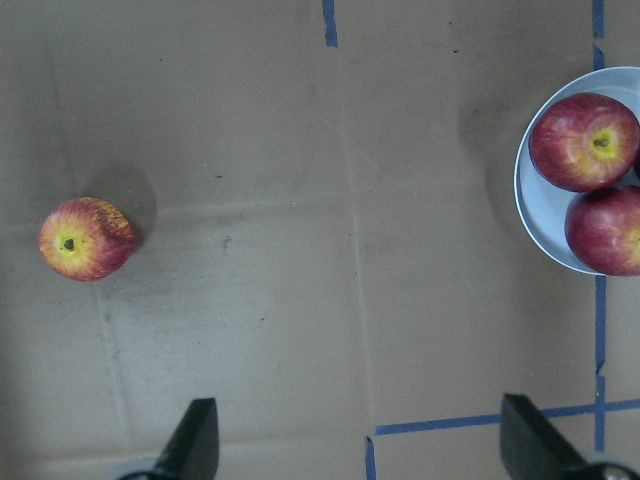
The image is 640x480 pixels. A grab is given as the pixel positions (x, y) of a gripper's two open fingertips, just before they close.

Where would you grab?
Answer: [[72, 189], [112, 286]]

